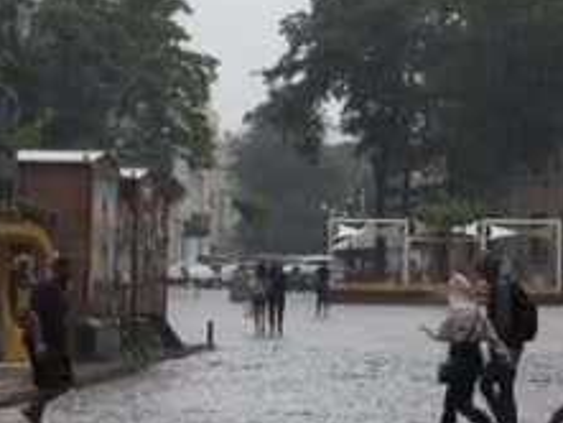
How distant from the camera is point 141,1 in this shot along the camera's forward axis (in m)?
78.4

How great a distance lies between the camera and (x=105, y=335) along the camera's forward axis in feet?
108

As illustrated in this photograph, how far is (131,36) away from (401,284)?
1381 centimetres

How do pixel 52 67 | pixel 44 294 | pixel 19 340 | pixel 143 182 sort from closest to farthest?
pixel 44 294 → pixel 19 340 → pixel 143 182 → pixel 52 67

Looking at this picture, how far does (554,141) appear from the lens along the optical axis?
80.2 m

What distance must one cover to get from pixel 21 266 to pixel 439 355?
526 inches

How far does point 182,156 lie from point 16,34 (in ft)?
26.3

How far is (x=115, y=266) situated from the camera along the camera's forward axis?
3523 centimetres

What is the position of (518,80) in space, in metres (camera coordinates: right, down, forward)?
(8.94, -4.95, 78.57)

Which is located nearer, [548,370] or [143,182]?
[548,370]

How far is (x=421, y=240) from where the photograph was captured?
7885 centimetres

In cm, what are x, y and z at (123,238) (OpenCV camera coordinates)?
(-279, 47, 3622)

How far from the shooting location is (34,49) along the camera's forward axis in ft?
250

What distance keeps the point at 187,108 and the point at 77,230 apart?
47.0 m

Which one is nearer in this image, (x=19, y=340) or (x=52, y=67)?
(x=19, y=340)

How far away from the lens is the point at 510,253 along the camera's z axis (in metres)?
78.3

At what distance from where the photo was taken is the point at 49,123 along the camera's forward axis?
7465 centimetres

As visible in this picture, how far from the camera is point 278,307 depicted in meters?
47.3

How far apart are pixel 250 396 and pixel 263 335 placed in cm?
2024

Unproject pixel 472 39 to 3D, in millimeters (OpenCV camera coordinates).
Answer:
(7265, -6543, 79161)

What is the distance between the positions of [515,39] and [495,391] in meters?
60.9

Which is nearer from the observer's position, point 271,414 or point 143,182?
point 271,414

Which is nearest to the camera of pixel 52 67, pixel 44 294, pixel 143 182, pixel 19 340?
pixel 44 294
